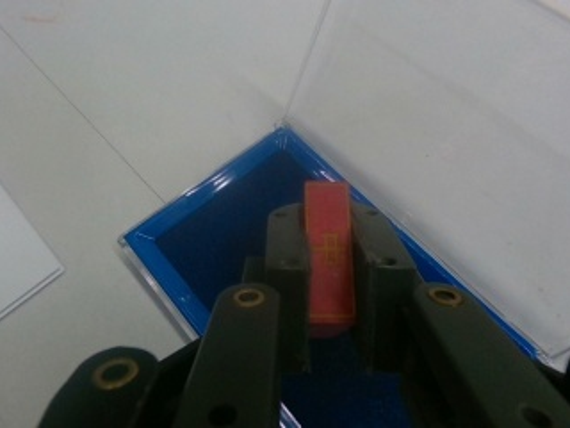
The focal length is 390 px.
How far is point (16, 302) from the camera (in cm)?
14.9
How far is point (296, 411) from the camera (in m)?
0.121
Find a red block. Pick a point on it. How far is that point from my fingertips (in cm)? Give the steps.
Where the fingertips would meet: pixel (318, 243), depth ≈ 11.2 cm
Red block: pixel (326, 195), depth ≈ 9.7 cm
Ahead = object depth − fingertip depth = 9.7 − 11.2 = -1.5 cm
Right of the fingertips ≈ 0.1 cm
Down from the fingertips ≈ -1.3 cm
Straight-line distance = √(ahead² + right² + down²) = √((-1.5)² + 0.1² + (-1.3)²) = 2.0 cm
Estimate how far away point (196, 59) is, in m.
0.213
